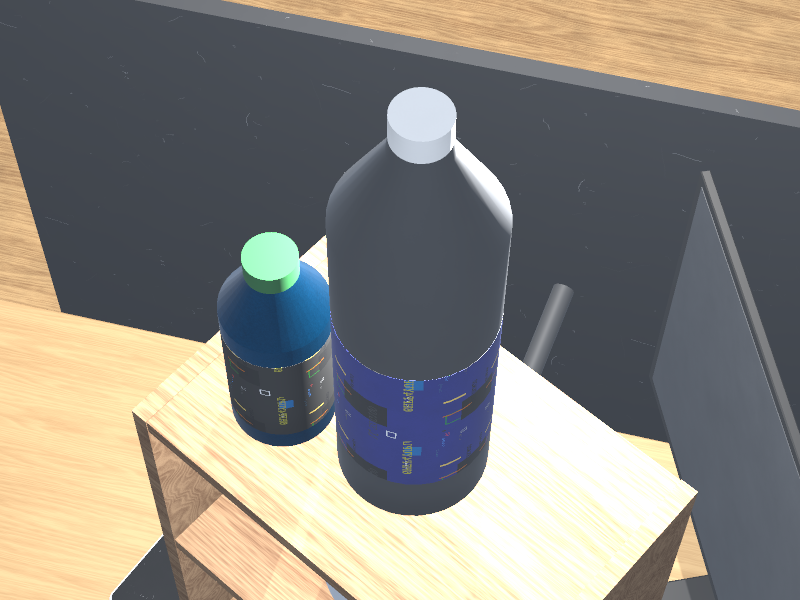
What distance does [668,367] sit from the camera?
158.3 centimetres

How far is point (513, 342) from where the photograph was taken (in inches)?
80.73

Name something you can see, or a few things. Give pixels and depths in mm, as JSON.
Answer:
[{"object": "bottle", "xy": [277, 343], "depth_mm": 935}]

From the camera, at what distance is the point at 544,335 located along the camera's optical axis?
1777 millimetres

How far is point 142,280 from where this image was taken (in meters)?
2.14

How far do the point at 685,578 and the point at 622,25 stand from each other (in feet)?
5.08

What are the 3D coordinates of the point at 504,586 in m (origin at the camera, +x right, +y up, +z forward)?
(0.058, -0.159, 0.981)

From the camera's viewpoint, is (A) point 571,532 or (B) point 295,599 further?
(B) point 295,599

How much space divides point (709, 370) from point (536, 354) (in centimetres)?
34.1

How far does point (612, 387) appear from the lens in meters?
2.08

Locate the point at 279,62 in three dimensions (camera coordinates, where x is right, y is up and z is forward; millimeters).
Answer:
(-117, 231, 1720)

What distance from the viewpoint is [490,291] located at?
833 millimetres

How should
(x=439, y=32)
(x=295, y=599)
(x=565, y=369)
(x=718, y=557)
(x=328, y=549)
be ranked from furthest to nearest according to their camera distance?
(x=439, y=32) → (x=565, y=369) → (x=718, y=557) → (x=295, y=599) → (x=328, y=549)

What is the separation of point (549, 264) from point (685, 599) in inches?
15.90

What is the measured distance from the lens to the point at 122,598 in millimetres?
1684

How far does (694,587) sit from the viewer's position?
5.549 ft

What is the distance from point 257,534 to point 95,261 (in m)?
1.01

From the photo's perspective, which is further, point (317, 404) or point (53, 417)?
point (53, 417)
